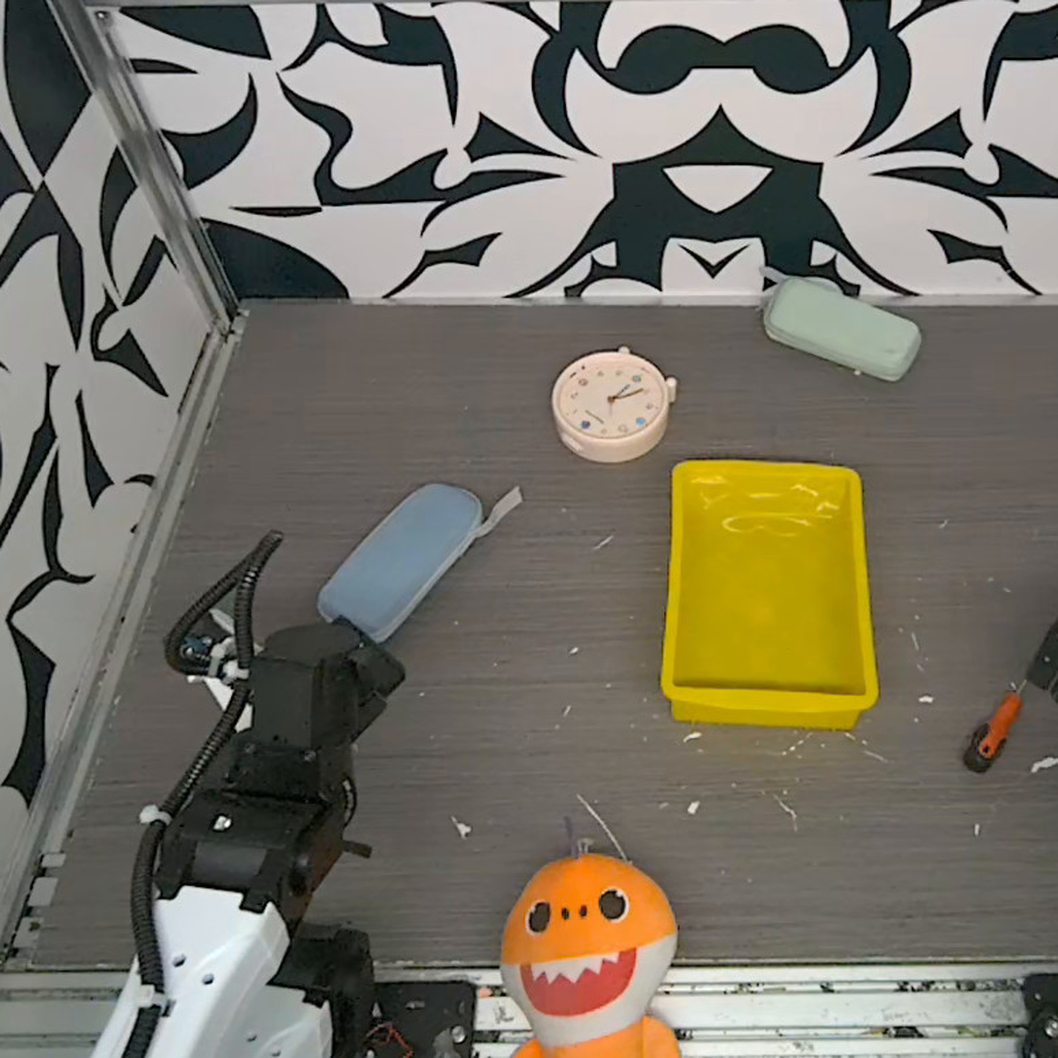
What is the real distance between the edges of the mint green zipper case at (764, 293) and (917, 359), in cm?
19.6
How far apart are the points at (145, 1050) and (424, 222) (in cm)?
88.4
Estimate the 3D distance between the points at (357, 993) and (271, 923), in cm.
16.3
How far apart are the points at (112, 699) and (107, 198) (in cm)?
49.4
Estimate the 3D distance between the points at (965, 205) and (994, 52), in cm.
18.4
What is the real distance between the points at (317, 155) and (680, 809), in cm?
76.7
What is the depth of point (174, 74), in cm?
103.6
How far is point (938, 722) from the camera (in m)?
0.911
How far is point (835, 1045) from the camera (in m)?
0.756
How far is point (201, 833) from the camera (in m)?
0.567
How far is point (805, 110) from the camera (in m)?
1.091
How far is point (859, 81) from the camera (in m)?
1.061
